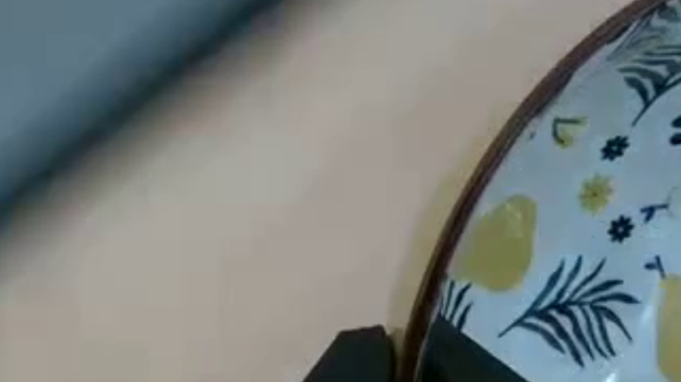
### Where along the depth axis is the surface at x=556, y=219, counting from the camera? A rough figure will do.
roughly 13 centimeters

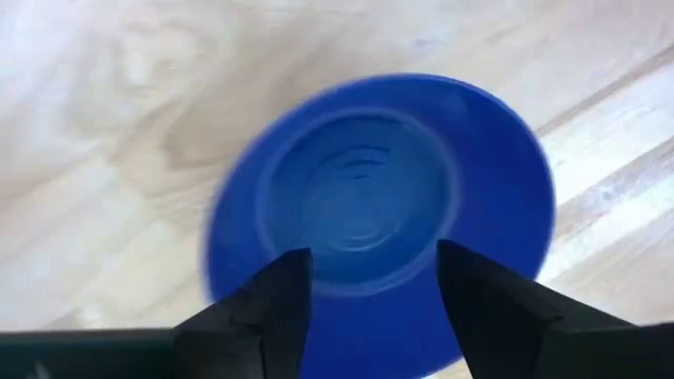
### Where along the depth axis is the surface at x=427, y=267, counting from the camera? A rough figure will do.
roughly 16 centimeters

